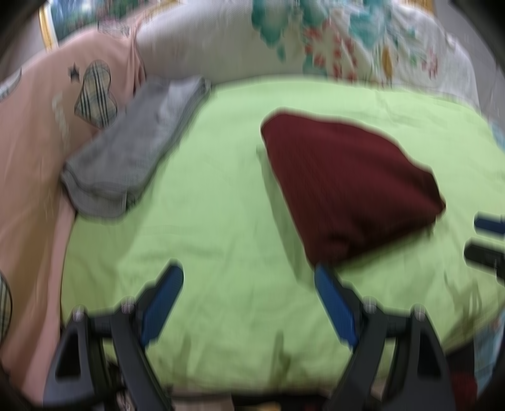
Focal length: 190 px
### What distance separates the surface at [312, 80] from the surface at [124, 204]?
about 60.8 centimeters

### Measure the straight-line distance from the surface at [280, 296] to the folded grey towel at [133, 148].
about 41.7 centimeters

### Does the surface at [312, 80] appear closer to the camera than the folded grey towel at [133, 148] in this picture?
no

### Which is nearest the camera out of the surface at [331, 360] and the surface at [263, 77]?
the surface at [331, 360]

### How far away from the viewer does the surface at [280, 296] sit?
about 19.6 centimeters

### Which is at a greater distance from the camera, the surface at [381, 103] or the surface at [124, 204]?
the surface at [381, 103]

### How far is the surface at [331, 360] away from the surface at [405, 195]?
about 20.2 centimeters

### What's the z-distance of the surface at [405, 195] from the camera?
about 17.6 centimeters

